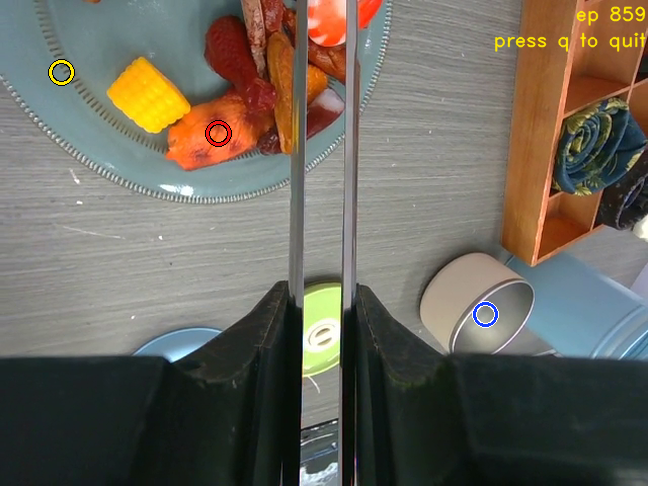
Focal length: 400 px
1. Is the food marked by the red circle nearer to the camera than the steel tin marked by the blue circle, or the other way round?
The food is nearer.
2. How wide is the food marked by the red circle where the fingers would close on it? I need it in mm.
Something like 35mm.
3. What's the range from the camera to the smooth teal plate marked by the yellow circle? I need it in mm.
It's 198mm away.
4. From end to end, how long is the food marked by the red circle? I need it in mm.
Approximately 50mm.
